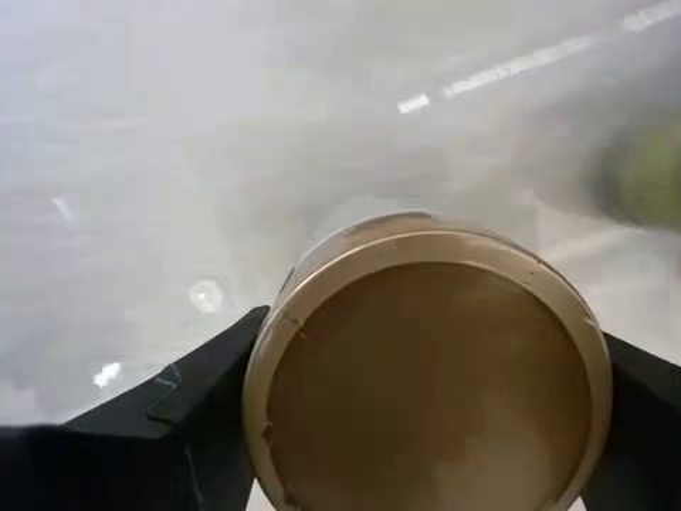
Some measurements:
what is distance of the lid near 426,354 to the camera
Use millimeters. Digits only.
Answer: 73
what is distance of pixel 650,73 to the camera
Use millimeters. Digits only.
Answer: 181
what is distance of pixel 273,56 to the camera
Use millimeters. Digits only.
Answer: 201
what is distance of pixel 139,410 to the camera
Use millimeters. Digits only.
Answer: 63
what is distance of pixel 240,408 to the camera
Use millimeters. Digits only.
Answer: 78
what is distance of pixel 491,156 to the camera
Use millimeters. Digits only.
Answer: 195
